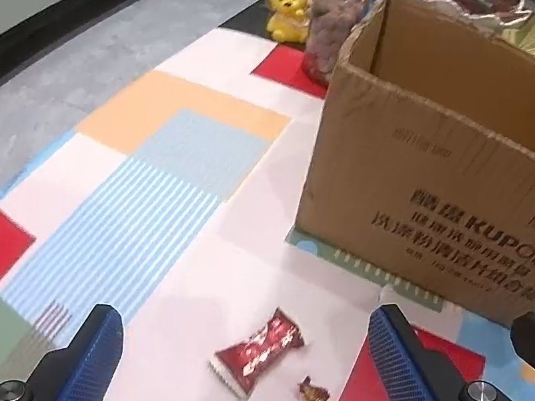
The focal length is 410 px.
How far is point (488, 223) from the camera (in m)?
0.211
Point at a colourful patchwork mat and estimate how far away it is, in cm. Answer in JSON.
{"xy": [169, 163], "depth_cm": 35.7}
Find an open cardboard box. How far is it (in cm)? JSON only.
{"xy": [483, 177], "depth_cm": 19.4}
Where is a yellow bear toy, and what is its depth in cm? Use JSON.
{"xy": [287, 11], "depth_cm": 47.8}
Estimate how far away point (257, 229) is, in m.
0.318
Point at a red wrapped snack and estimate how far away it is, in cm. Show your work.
Location: (259, 351)
Opposite edges: (223, 382), (291, 319)
Span in the image = √((291 - 223)² + (382 - 319)²) = 93 px
Actual span ≈ 5.8 cm
Distance from the camera = focal length × actual span / span in the image = 410 × 5.8 / 93 = 25.6 cm
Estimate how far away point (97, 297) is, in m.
0.272
